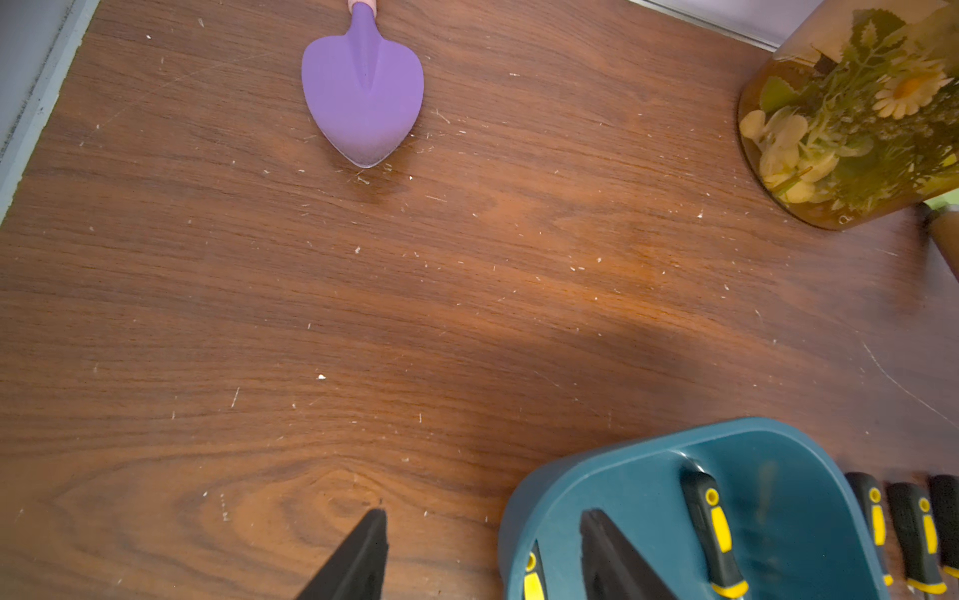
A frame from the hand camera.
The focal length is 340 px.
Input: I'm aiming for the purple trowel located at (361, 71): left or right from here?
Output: Left
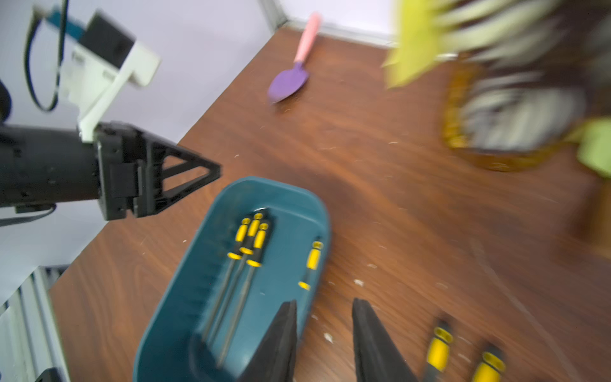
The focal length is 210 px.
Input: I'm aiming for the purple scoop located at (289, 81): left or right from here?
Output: Left
